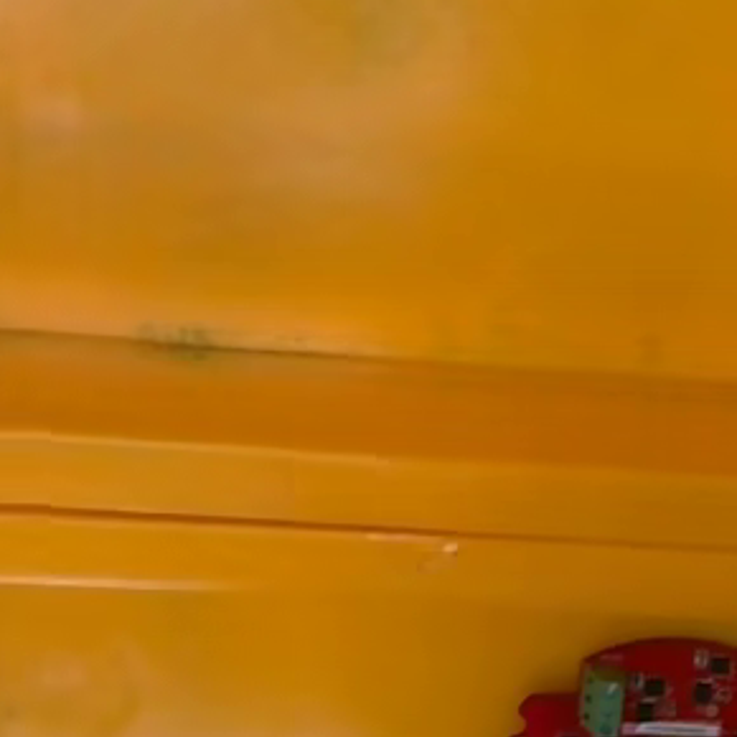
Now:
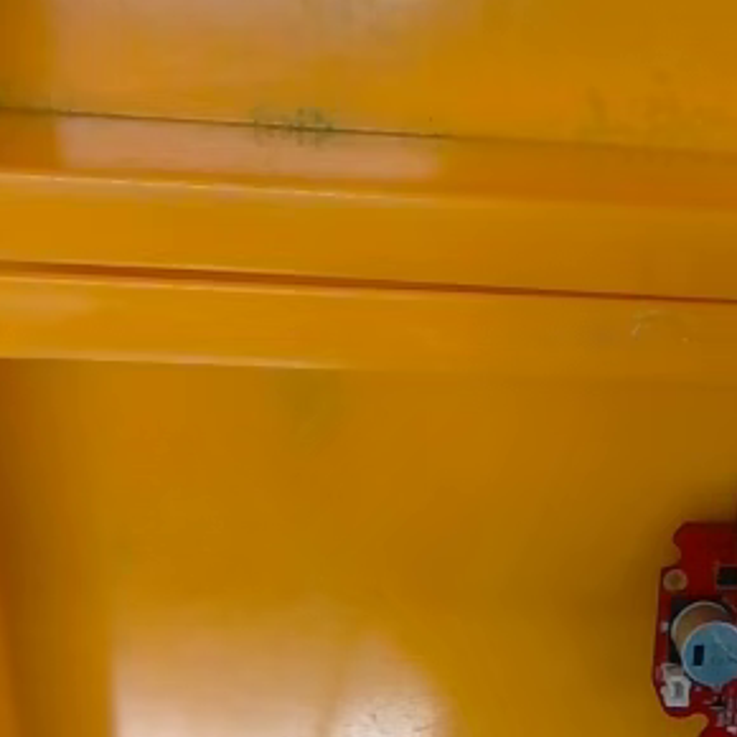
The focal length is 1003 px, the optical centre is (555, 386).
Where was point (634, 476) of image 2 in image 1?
[482, 651]
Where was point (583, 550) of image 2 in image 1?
[435, 718]
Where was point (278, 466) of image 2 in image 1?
[150, 640]
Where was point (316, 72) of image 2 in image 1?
[192, 293]
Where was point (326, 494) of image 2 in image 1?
[195, 666]
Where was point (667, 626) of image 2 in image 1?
out of view
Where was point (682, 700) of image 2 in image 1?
out of view
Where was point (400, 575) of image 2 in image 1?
out of view
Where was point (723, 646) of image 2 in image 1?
out of view
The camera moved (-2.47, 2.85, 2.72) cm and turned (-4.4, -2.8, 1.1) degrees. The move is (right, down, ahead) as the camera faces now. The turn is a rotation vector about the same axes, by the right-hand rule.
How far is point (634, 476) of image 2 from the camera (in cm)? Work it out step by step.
In image 1: (482, 651)
Lens distortion: small
Without the rotation = (482, 651) rotated by (4.4, 2.8, -1.1) degrees = (536, 570)
Disparity in x = 536 - 634 = -98 px
Pixels from centre = 536 - 555 = -19 px
Depth = (focal length * move right - pixels from centre * move ahead) / disparity = (1003 * (-2.47) - (-19) * 2.72) / (-98) = (-2477.41 - (-51.68)) / (-98) = -2425.73 / (-98) = 24.8 cm
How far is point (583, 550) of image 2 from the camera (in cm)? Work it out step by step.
In image 1: (435, 718)
Lens distortion: small
Without the rotation = (435, 718) rotated by (4.4, 2.8, -1.1) degrees = (492, 635)
Disparity in x = 492 - 583 = -91 px
Pixels from centre = 492 - 555 = -63 px
Depth = (focal length * move right - pixels from centre * move ahead) / disparity = (1003 * (-2.47) - (-63) * 2.72) / (-91) = (-2477.41 - (-171.36)) / (-91) = -2306.05 / (-91) = 25.3 cm
